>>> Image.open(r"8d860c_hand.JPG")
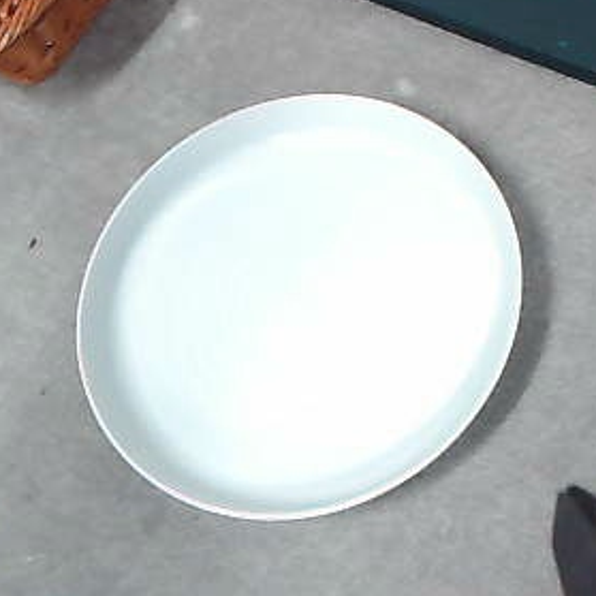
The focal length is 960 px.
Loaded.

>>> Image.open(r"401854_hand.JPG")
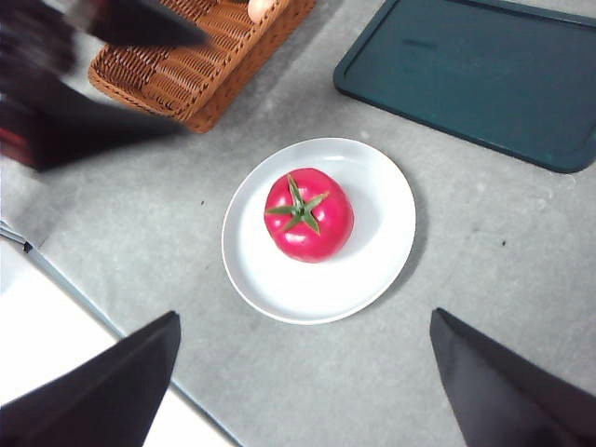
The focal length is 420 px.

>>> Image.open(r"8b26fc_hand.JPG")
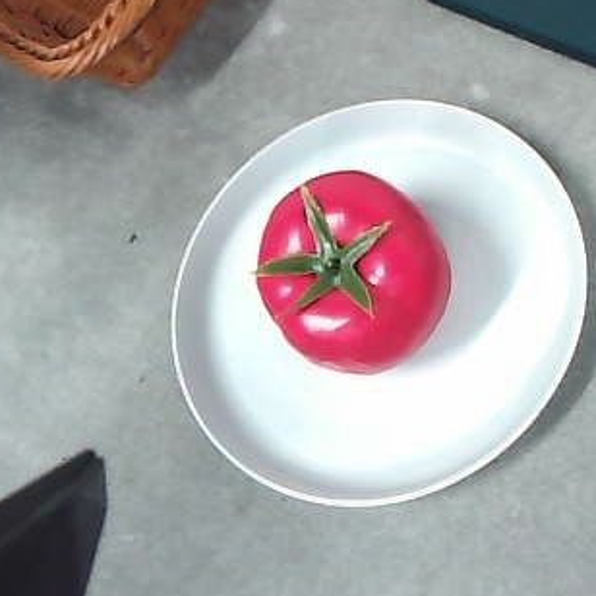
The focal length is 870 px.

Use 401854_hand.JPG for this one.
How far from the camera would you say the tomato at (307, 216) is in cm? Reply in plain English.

Depth: 33.7 centimeters.

